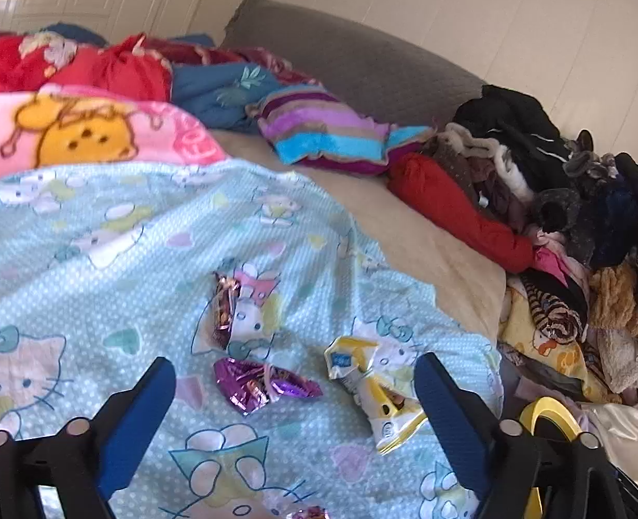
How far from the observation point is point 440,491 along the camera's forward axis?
202mm

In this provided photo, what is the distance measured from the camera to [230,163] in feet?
1.618

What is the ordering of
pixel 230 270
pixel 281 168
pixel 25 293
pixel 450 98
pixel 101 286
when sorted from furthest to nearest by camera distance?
pixel 450 98 → pixel 281 168 → pixel 230 270 → pixel 101 286 → pixel 25 293

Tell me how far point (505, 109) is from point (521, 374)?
3.056ft

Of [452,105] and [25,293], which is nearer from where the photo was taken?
[25,293]

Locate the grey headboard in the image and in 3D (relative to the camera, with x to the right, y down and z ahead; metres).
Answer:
[343, 51], at (0.156, -1.135, 1.481)

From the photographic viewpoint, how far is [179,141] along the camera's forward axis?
45.4 centimetres

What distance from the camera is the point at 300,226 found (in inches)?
17.50

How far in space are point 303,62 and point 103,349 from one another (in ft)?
5.945

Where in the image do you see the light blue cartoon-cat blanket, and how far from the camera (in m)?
(31,279), 0.180 m

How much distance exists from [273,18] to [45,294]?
2121mm

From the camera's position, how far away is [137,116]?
14.52 inches

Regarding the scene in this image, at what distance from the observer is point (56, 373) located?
150mm

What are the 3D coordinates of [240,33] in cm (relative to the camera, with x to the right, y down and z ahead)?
(-48.1, -152.1, 169.9)

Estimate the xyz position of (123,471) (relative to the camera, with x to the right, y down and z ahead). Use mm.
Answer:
(-49, 54, 57)

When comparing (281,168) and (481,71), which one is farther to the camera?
(481,71)

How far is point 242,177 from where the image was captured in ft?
1.633

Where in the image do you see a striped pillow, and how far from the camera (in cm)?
[321, 129], 68.9 cm

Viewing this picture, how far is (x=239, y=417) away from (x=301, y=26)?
2027 millimetres

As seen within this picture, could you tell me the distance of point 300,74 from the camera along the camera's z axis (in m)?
1.269
